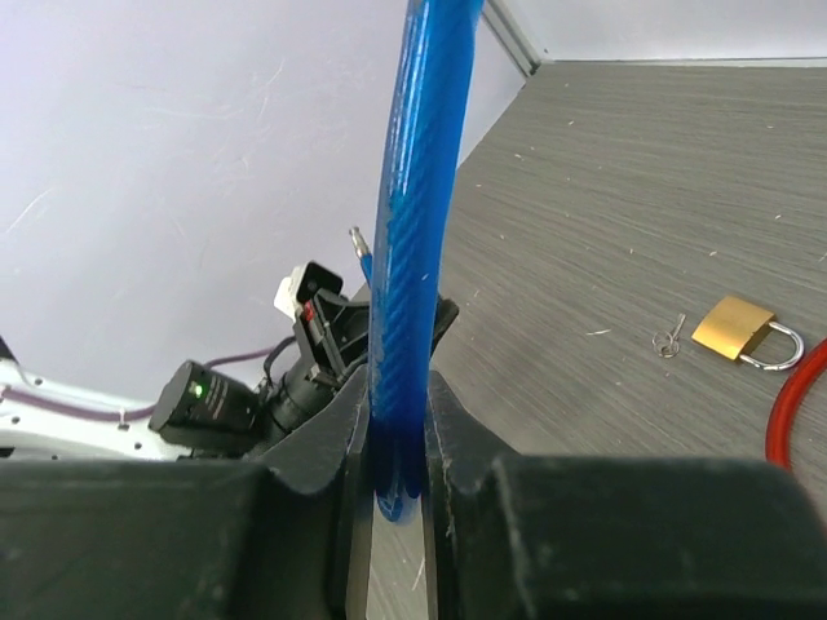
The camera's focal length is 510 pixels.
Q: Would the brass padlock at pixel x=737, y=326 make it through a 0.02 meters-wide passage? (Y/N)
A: N
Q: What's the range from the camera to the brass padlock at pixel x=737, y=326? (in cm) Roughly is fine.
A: 40 centimeters or so.
